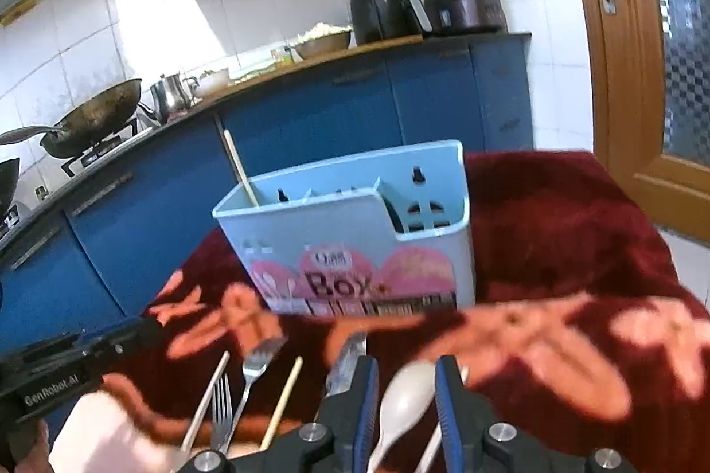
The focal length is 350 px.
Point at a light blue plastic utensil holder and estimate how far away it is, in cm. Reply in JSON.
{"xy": [321, 247], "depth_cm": 23.8}
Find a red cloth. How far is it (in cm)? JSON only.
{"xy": [608, 354], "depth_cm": 19.0}
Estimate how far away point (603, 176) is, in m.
0.372
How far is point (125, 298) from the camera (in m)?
0.576
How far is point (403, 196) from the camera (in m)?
0.272
